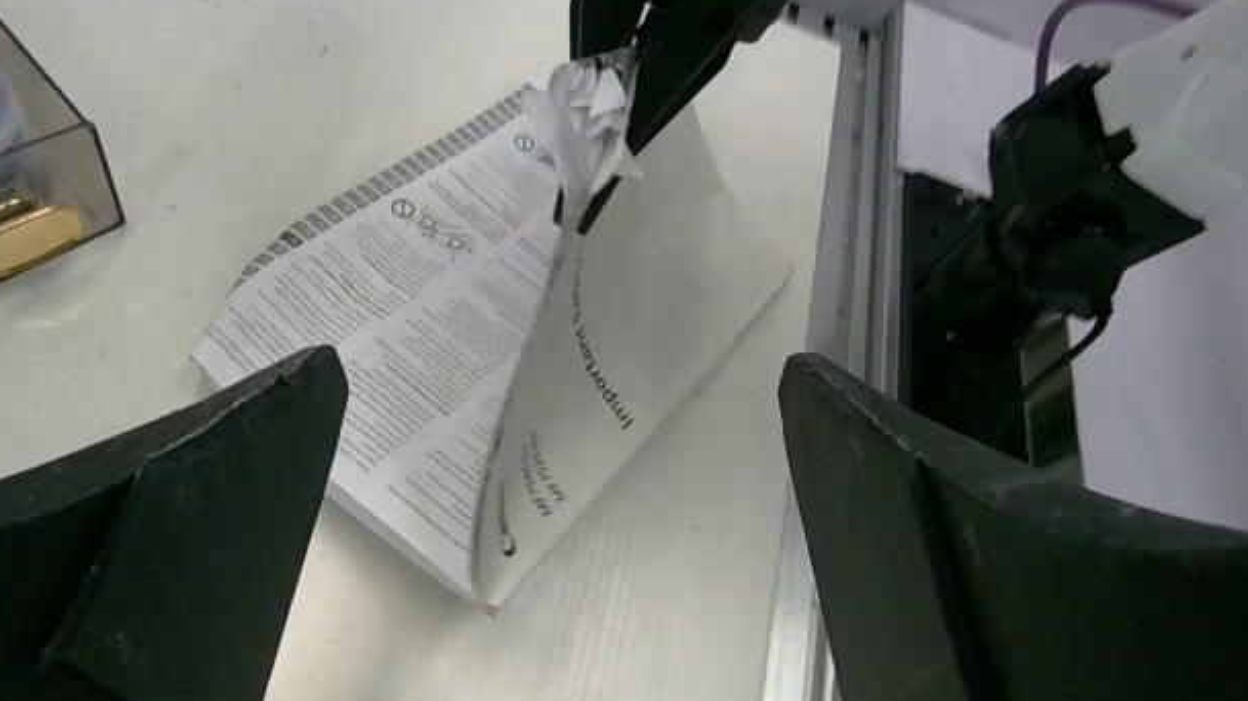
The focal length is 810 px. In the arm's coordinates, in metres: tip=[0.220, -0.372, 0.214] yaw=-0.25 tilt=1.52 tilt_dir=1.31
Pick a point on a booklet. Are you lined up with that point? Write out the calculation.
Booklet: at (453, 402)
Spot straight below the gripper: (434, 620)
Error right in the picture ≈ -0.002 m
Error up in the picture ≈ 0.089 m
Picture right, in the arm's axes = (cos(yaw), sin(yaw)) = (cos(-0.25), sin(-0.25)) = (0.969, -0.247)
Picture up, in the arm's axes = (-sin(yaw), cos(yaw)) = (0.247, 0.969)
Move = error right × picture right + error up × picture up = -0.002 × (0.969, -0.247) + 0.089 × (0.247, 0.969) = (0.020, 0.087) m
Target = tip + move = (0.220, -0.372) + (0.020, 0.087) = (0.240, -0.285) m
Distance to move = √(0.020² + 0.087²) = 0.089 m
Lined up (within 0.02 m)? 0.089 ≥ 0.02, so no
